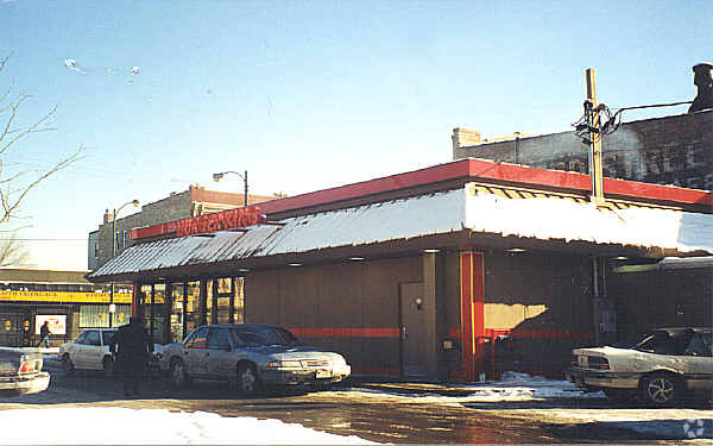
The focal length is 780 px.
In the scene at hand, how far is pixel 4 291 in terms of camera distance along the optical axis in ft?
167

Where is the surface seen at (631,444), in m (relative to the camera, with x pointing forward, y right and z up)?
(9.92, 3.48, -2.79)

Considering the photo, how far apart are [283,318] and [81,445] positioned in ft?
52.8

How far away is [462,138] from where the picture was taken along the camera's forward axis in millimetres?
43594

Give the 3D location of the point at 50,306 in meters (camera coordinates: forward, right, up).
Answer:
(53.34, -20.80, -5.65)

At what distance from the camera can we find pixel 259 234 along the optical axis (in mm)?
25062

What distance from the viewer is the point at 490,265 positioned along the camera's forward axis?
19531 mm

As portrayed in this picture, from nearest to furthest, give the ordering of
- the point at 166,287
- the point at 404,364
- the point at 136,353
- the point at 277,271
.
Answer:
the point at 136,353 < the point at 404,364 < the point at 277,271 < the point at 166,287

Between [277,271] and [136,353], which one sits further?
[277,271]

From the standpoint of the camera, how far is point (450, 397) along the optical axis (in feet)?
51.9

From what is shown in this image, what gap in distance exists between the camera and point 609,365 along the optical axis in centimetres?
1404

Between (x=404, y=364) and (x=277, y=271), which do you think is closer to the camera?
(x=404, y=364)

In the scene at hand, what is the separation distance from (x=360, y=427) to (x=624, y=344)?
606 centimetres

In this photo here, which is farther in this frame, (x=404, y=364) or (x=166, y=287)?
(x=166, y=287)

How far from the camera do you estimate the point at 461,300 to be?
19000mm

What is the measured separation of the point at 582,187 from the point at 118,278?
61.9 feet

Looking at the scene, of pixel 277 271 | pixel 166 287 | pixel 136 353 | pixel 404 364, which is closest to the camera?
pixel 136 353

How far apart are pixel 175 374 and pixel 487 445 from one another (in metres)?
10.9

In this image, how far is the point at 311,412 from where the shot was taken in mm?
13125

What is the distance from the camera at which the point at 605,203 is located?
21.3 meters

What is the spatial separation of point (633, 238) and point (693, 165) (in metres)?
13.7

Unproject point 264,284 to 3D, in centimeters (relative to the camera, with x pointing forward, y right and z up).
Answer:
(2595, -305, -204)

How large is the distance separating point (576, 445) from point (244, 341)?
9.12 meters
